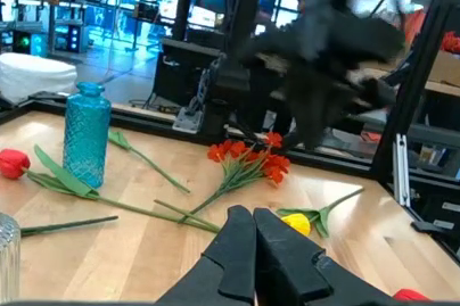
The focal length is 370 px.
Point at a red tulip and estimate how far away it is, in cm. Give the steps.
Location: (13, 159)
Edges: (5, 177), (18, 151)
Span in pixels = √((18 − 5)² + (177 − 151)²) = 29 px
Physical span ≈ 3.8 cm
Depth = focal length × physical span / span in pixels = 370 × 3.8 / 29 = 48.5 cm
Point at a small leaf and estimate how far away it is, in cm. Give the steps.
Location: (75, 185)
Edges: (36, 154), (86, 193)
Span in pixels = √((86 − 36)² + (193 − 154)²) = 63 px
Physical span ≈ 8.4 cm
Depth = focal length × physical span / span in pixels = 370 × 8.4 / 63 = 49.3 cm
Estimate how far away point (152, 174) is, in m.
0.58
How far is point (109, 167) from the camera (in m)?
0.57
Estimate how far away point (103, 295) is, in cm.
32.1
